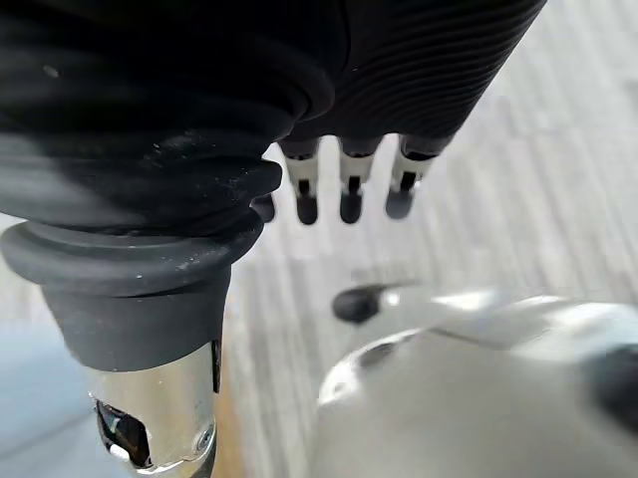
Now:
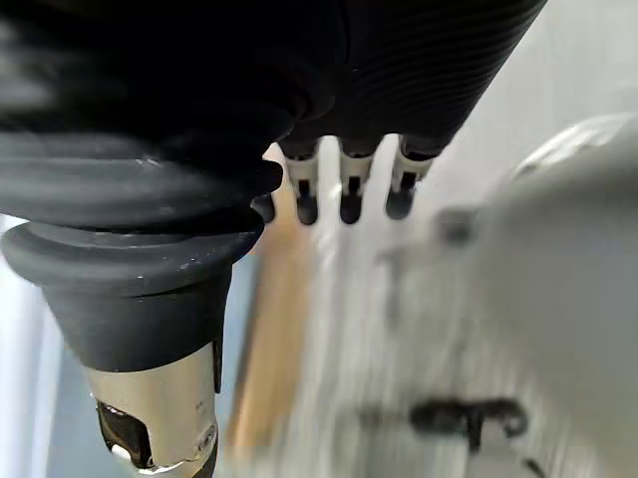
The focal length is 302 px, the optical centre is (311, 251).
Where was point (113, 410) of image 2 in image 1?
on the gripper
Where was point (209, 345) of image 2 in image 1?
on the gripper
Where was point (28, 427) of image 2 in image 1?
out of view
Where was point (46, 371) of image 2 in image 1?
out of view
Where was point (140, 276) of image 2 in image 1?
on the gripper
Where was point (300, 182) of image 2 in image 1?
on the gripper
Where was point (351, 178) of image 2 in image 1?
on the gripper
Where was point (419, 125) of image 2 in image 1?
on the gripper
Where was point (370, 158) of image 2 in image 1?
on the gripper
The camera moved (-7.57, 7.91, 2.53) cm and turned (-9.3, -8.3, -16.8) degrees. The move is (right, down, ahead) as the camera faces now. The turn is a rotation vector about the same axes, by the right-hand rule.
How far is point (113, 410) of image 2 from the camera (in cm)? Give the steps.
In image 1: it moves with the camera, so can't triangulate
Depth by eye ≈ 7.5 cm
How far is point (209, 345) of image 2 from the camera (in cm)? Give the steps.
In image 1: it moves with the camera, so can't triangulate
Depth by eye ≈ 7.7 cm
